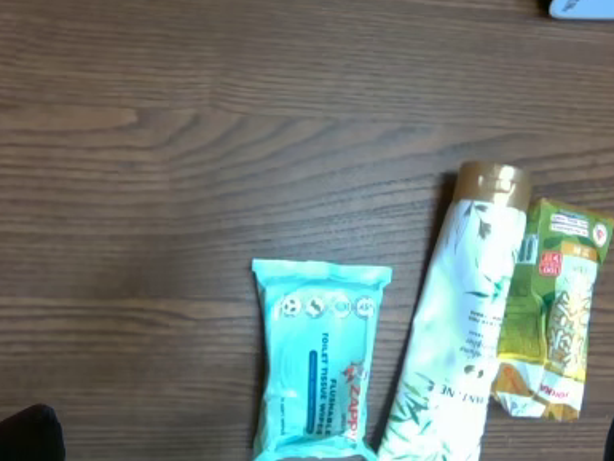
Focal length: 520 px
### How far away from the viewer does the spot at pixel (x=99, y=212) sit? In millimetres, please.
332 millimetres

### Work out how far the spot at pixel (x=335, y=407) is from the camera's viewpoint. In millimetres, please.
305 millimetres

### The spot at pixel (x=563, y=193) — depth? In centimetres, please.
36.9 centimetres

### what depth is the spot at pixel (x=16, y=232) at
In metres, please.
0.325 metres

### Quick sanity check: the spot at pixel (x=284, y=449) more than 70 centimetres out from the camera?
No

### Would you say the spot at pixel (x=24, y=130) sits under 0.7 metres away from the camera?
Yes

